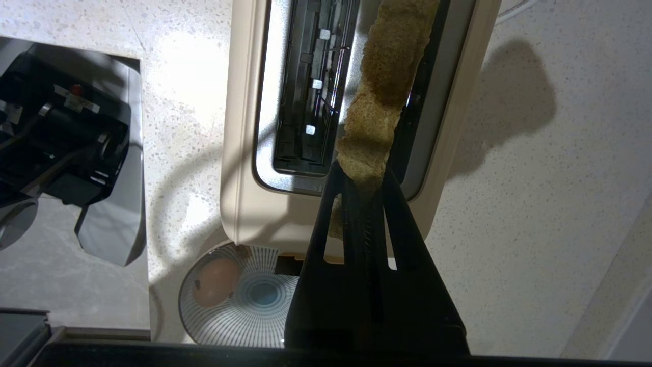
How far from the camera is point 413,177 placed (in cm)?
18.3

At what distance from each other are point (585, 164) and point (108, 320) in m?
1.55

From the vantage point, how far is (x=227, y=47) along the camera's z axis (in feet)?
0.96

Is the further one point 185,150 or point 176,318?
point 176,318

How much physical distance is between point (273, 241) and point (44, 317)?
5.004 ft

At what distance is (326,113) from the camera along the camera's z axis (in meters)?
0.17

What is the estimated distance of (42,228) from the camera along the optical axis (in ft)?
3.62

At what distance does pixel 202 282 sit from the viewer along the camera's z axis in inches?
13.11

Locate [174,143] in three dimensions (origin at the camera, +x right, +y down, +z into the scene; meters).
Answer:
(-0.149, -0.040, 0.320)

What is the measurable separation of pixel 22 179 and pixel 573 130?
1.01m

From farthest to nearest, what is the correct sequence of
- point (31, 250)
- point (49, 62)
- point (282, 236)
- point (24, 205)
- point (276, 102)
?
point (31, 250) > point (49, 62) > point (24, 205) > point (282, 236) > point (276, 102)

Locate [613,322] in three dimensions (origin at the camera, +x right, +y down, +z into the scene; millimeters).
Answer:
(391, 188, 441)

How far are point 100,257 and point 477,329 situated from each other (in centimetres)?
99.5

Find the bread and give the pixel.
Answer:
(385, 84)

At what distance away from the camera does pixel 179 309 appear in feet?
1.15

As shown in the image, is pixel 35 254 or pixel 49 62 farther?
pixel 35 254

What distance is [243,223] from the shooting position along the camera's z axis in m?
0.18

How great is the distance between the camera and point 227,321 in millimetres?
366
